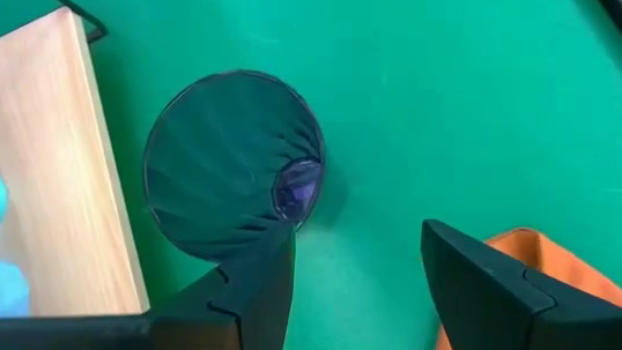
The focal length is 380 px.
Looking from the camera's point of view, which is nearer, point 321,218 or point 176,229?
point 176,229

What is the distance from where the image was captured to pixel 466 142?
0.304 m

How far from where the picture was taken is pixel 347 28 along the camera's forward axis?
34.3cm

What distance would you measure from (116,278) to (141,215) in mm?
72

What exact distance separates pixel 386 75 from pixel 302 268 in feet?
0.599

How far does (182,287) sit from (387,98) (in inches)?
9.70

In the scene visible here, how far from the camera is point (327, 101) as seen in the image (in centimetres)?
33.7

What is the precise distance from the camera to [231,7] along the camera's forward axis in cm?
37.4

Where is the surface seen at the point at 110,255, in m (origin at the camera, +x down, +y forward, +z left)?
(0.065, 0.309, 0.159)

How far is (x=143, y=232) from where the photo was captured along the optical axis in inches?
14.10

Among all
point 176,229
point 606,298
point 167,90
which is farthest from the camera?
point 167,90

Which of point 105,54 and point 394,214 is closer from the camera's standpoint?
point 394,214

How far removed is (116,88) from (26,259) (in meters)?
0.176

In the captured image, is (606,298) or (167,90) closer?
(606,298)

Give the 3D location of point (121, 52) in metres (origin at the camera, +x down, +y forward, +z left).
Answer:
(-0.126, 0.396, 0.194)

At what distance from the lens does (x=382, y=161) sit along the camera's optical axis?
318 millimetres

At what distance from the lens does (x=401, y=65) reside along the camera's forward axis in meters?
0.326

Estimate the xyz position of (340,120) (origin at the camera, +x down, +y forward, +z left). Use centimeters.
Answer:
(-4.8, 33.2, -2.7)

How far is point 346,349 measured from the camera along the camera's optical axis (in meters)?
0.303

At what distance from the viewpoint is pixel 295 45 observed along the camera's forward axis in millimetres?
352

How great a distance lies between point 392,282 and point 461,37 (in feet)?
0.712

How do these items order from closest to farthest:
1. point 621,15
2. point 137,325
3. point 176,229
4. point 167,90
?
point 137,325 < point 176,229 < point 621,15 < point 167,90

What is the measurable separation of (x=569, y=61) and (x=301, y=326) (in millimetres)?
311
